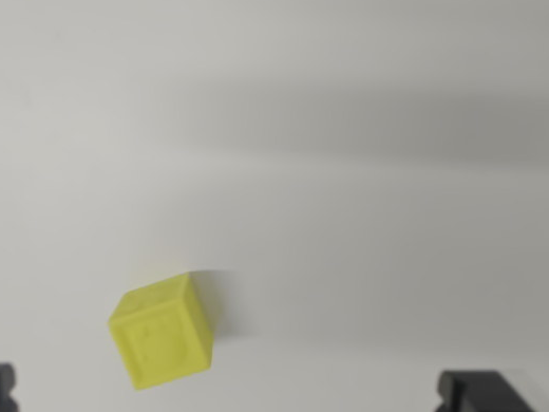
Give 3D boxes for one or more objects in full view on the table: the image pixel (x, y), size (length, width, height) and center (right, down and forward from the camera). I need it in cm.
yellow cube block: [161, 331]; [5.8, 5.8, 5.2]; [-7.8, 8.5, 37.4] cm

